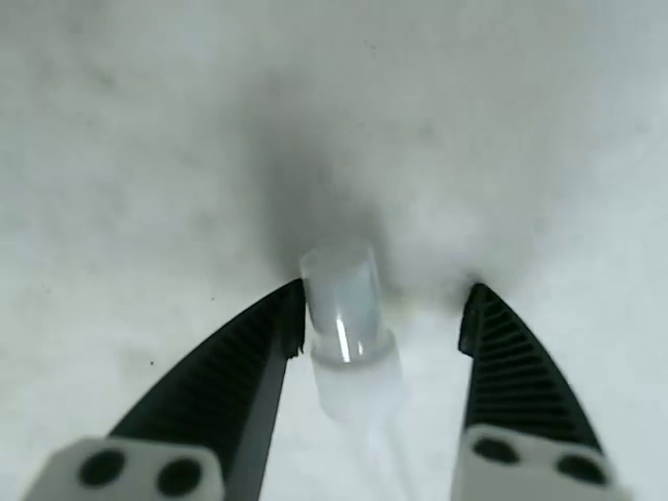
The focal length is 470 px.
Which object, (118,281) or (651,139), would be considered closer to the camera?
(651,139)

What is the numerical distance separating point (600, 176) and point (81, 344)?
6.45 inches

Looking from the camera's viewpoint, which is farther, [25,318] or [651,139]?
[25,318]

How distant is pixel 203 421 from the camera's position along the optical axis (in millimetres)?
89

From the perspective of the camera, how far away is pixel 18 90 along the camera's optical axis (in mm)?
123

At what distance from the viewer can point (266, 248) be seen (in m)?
0.138

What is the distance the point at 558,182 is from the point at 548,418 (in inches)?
2.51

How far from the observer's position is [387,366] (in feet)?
0.440

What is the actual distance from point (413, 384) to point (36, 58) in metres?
0.141

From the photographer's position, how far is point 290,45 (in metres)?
0.115

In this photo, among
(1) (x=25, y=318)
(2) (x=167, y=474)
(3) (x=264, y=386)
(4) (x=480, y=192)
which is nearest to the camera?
(2) (x=167, y=474)

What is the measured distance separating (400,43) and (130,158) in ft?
0.254

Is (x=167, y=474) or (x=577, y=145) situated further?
(x=577, y=145)

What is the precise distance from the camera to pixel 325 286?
0.123 metres

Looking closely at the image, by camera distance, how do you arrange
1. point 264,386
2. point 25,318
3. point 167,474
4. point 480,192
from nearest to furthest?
point 167,474, point 264,386, point 480,192, point 25,318

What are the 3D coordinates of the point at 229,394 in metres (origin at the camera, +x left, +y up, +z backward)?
(0.023, -0.029, -0.096)

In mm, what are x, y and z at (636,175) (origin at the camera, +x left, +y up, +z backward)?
(-75, 19, -121)

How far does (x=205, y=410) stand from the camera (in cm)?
9.1

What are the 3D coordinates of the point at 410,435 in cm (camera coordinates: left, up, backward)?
(-2.3, -6.3, -16.2)

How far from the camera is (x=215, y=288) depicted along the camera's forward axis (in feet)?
0.472

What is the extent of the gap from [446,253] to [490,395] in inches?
1.93

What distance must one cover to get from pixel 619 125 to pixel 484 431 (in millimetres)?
83

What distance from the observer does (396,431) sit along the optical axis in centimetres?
16.2
